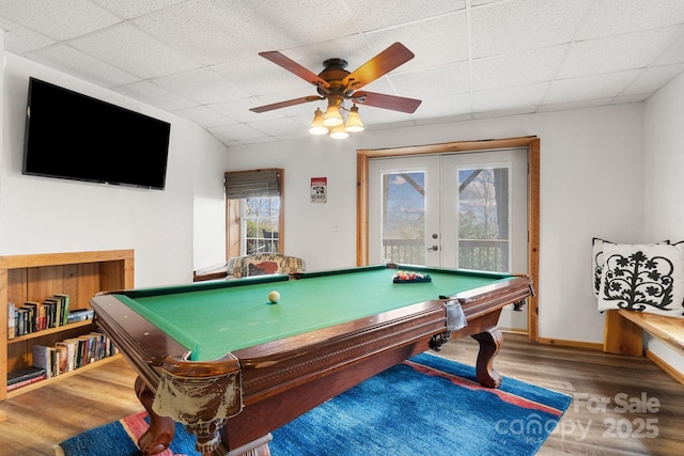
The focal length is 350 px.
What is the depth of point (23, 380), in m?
2.484
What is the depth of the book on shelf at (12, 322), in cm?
240.4
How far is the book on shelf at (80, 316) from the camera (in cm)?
290.8
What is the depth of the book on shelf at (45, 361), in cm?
261.5
